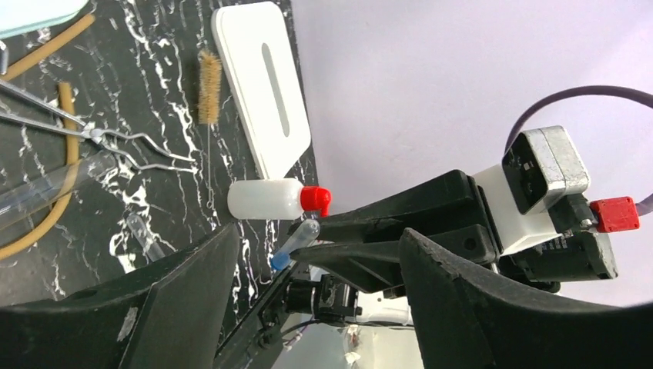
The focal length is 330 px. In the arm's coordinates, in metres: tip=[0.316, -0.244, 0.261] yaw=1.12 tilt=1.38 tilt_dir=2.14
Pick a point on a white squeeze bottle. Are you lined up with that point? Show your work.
White squeeze bottle: at (262, 199)
Spot straight below the gripper: left of the picture
Offset right in the picture ~ 0.269 m
Offset up in the picture ~ 0.036 m
Picture right, in the arm's axes = (cos(yaw), sin(yaw)) = (cos(1.12), sin(1.12)) = (0.436, 0.900)
Picture up, in the arm's axes = (-sin(yaw), cos(yaw)) = (-0.900, 0.436)
Move = offset right * picture right + offset up * picture up = 0.269 * (0.436, 0.900) + 0.036 * (-0.900, 0.436) = (0.085, 0.258) m
Target = tip + move = (0.316, -0.244) + (0.085, 0.258) = (0.401, 0.014) m
Length of the move = sqrt(0.085**2 + 0.258**2) = 0.272 m
Lined up (within 0.02 m)? 0.272 >= 0.02, so no
